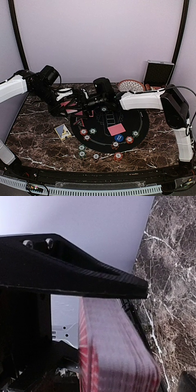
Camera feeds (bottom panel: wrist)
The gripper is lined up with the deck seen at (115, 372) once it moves 0.0 centimetres to the left and 5.1 centimetres up.
